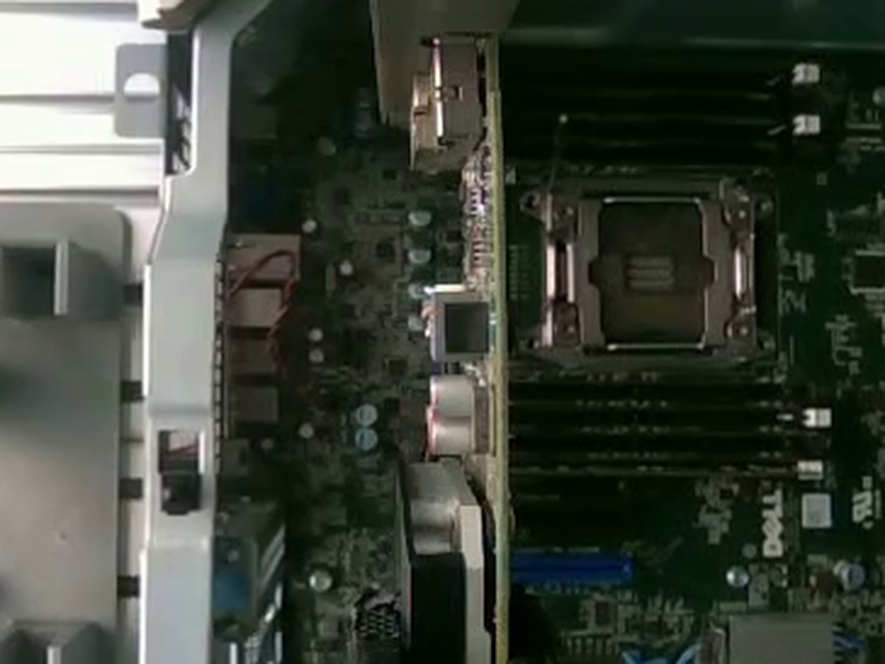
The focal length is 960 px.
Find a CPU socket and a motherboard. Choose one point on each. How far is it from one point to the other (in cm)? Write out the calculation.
CPU socket: pixel (647, 266), depth ≈ 38.1 cm
Motherboard: pixel (740, 456), depth ≈ 38.0 cm
Difference in the image plane ≈ 8.4 cm
Depth difference = 38.1 − 38.0 = 0.1 cm
Distance = √(difference in the image plane² + depth difference²) = √(8.4² + 0.1²) = 8.4 cm
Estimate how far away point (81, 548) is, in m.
0.386
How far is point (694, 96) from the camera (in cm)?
38.5
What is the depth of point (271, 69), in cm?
31.9
